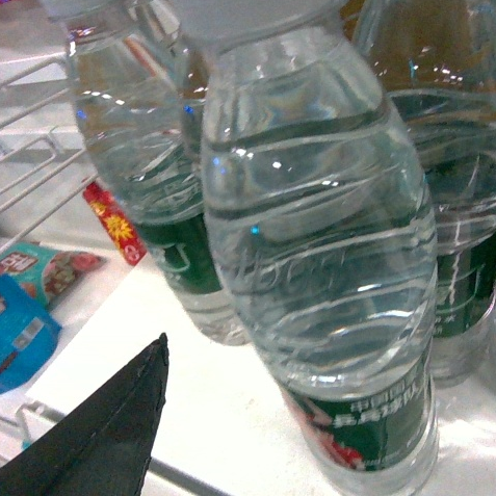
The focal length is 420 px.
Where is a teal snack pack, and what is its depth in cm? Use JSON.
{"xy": [6, 334], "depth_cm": 58.9}
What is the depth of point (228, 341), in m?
0.289
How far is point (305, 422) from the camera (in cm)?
13.7
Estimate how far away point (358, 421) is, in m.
0.127
